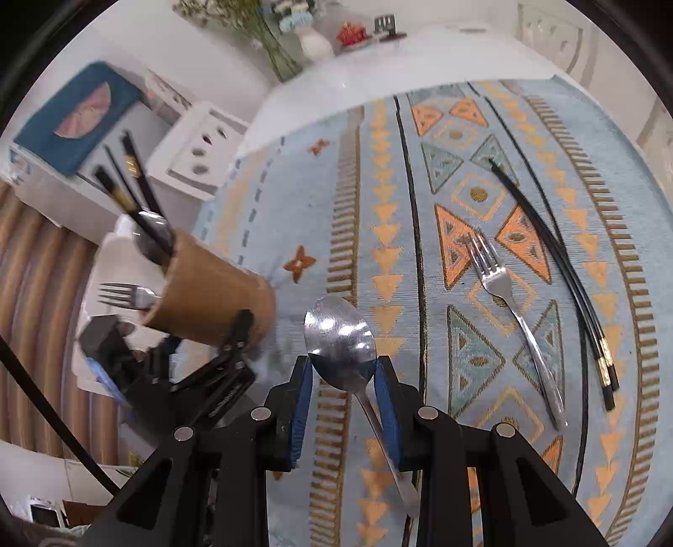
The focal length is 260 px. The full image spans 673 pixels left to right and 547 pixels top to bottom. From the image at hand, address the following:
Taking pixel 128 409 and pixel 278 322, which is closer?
pixel 128 409

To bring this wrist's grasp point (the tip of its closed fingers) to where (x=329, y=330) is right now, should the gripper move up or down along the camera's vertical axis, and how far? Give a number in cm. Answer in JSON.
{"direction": "up", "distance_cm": 1.9}

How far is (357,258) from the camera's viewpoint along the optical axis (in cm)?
24.4

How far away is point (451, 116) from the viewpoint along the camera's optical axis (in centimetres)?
25.1

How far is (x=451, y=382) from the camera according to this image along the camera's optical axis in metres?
0.169

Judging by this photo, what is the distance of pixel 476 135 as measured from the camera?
225mm

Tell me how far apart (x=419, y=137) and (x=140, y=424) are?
1.292 feet

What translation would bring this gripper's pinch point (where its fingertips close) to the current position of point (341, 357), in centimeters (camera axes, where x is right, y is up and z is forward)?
(0.0, 0.6, 0.3)

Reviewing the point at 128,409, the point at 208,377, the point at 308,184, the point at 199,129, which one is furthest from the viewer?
the point at 199,129

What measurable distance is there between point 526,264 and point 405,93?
1.177 feet

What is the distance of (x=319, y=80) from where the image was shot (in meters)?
0.526

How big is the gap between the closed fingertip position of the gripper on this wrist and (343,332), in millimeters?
19

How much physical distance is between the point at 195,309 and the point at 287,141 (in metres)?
0.379

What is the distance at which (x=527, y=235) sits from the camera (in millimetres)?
172

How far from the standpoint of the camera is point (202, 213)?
46.0 centimetres

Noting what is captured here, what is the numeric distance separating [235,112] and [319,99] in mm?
466

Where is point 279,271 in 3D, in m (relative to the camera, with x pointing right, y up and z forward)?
(-0.066, 0.030, 0.288)

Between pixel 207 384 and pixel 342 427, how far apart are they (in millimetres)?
116

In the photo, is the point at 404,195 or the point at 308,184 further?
the point at 308,184

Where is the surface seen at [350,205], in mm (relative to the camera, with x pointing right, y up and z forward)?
(13, 102, 273)

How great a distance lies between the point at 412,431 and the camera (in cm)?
7.2

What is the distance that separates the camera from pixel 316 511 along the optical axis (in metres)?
0.172

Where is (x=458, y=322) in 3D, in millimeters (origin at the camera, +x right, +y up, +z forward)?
(91, -19, 181)

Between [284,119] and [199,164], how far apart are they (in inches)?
10.70

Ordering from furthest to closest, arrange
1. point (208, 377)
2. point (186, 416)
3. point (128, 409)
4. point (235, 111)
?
point (235, 111) > point (208, 377) > point (186, 416) > point (128, 409)

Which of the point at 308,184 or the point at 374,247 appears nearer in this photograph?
the point at 374,247

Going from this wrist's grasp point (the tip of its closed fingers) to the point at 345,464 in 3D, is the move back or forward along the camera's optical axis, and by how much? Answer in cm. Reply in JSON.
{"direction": "forward", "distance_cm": 5.1}
